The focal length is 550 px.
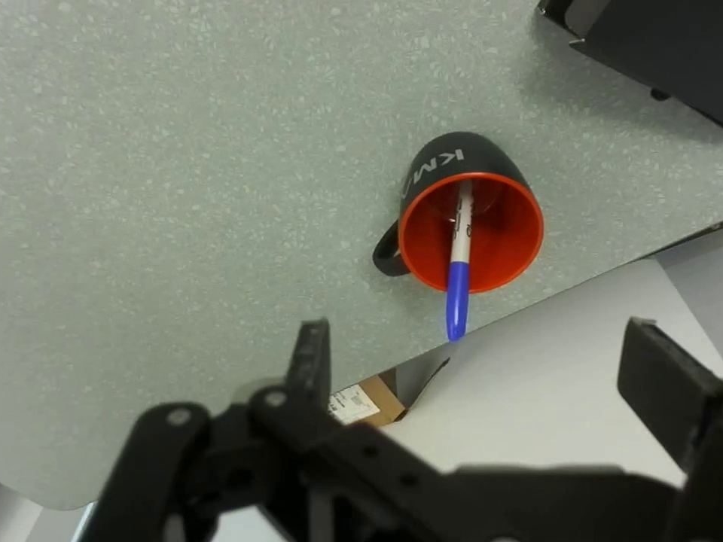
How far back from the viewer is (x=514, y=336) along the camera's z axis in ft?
2.821

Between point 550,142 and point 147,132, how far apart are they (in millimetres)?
289

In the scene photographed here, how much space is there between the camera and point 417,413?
83.5 centimetres

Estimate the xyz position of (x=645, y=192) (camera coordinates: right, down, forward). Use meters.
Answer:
(0.211, -0.059, 0.410)

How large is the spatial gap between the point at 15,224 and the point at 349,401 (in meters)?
0.493

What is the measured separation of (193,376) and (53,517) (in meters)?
0.977

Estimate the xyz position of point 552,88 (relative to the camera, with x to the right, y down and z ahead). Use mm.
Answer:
(127, -122, 368)

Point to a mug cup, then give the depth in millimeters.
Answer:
(514,237), 368 millimeters

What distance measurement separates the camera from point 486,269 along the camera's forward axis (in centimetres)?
37.7

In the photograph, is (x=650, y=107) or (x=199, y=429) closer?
(x=199, y=429)

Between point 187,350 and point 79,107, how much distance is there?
0.240m

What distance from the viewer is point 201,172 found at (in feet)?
1.376

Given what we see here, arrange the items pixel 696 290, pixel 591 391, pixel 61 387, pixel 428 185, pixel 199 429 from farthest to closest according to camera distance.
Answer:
pixel 696 290 > pixel 591 391 > pixel 61 387 > pixel 428 185 > pixel 199 429

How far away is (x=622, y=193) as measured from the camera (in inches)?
16.17

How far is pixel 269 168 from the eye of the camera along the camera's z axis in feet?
1.360

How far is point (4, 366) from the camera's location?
560 millimetres

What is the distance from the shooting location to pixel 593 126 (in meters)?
0.382

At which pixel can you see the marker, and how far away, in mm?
(459, 260), 355 mm

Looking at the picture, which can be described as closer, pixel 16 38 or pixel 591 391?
pixel 16 38
